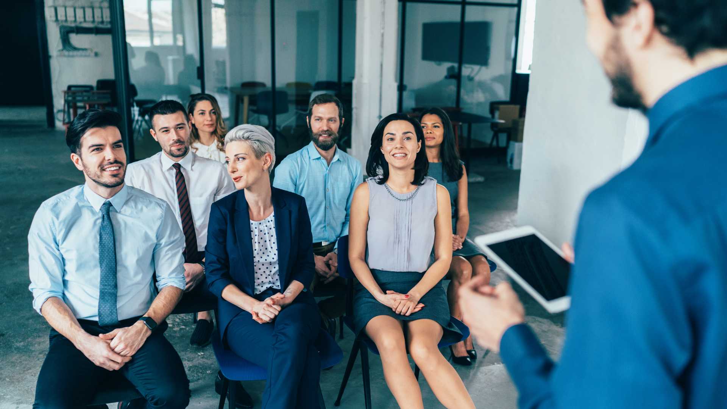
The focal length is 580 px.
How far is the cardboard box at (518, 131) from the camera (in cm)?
956.2
